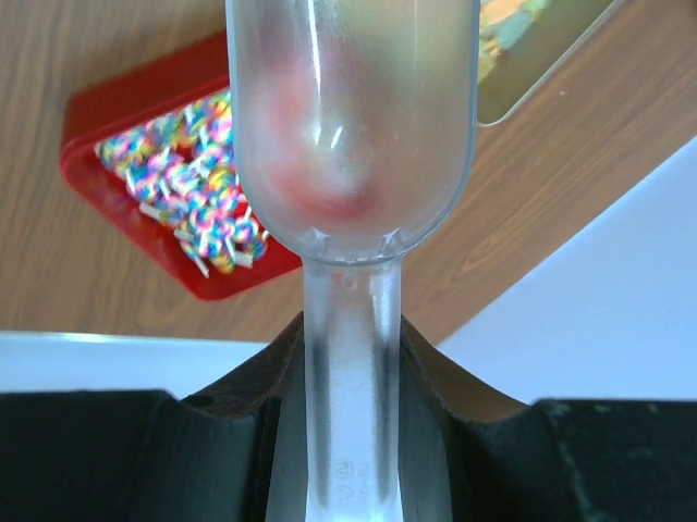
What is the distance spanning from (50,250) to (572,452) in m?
0.42

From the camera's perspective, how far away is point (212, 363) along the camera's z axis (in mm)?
583

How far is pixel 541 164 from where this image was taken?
0.48m

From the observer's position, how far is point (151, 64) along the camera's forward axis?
10.37 inches

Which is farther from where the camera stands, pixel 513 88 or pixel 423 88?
pixel 513 88

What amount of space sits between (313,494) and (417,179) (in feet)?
0.30

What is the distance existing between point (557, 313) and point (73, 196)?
62.9cm

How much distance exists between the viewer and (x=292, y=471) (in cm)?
8.9

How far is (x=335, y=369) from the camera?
11.4 cm

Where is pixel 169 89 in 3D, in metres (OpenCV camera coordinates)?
(-0.108, -0.102, 0.243)

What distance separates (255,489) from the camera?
63mm

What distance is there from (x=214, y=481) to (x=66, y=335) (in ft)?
1.58

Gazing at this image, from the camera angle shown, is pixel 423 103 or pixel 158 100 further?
pixel 158 100

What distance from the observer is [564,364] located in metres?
0.63

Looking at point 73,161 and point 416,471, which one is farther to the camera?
point 73,161

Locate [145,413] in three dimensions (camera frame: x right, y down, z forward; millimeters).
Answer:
(-17, 12, 35)

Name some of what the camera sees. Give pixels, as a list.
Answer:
- clear plastic scoop (349, 120)

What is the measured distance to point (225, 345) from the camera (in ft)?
1.84
